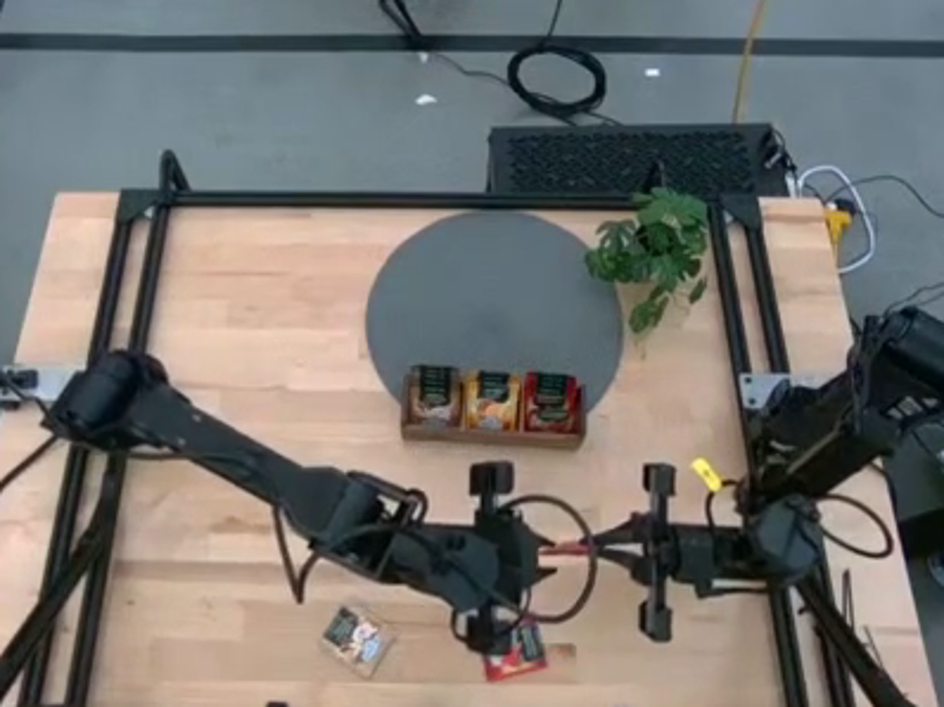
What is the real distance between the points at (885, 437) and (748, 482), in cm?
17.5
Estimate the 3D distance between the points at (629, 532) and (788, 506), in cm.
15.5
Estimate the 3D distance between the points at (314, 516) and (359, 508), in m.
0.039
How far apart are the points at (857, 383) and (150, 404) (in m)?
0.638
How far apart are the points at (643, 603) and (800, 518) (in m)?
0.188
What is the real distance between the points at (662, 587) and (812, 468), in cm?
19.0
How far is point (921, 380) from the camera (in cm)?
67.9
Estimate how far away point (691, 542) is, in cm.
72.5
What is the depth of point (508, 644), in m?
0.696
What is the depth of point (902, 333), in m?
0.669
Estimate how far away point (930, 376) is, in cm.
66.5
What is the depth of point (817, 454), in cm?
73.0
